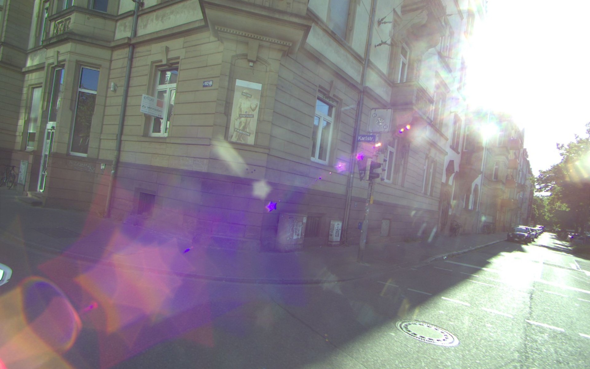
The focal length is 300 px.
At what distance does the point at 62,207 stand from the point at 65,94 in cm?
358

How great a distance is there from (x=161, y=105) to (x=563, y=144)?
173ft

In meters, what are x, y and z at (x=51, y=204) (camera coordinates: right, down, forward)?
(-7.77, 0.37, 9.60)

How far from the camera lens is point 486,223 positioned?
3323 centimetres

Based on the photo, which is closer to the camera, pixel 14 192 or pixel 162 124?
pixel 162 124

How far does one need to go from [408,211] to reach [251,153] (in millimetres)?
10311

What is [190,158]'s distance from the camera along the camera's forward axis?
7.95m

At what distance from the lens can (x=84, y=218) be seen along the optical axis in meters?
7.98

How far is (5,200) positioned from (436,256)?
47.4ft

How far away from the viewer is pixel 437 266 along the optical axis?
8966 mm

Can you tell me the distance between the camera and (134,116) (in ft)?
31.0

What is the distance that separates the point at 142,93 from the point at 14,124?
1038 cm

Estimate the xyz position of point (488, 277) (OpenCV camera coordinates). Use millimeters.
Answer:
(5145, 2186, 8122)

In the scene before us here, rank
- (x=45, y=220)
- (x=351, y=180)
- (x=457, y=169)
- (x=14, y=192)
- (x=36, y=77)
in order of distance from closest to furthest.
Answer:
(x=45, y=220)
(x=351, y=180)
(x=14, y=192)
(x=36, y=77)
(x=457, y=169)

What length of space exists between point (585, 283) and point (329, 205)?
8506 mm

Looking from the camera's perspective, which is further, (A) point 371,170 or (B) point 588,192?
(B) point 588,192

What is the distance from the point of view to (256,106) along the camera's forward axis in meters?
7.63

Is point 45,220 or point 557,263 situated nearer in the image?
point 45,220

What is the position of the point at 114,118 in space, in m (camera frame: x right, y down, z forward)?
(-5.94, -2.33, 9.88)

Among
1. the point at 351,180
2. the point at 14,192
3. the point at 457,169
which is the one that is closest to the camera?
the point at 351,180

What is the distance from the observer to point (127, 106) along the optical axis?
964cm

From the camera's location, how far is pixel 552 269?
11876 millimetres

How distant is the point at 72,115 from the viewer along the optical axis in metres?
10.0
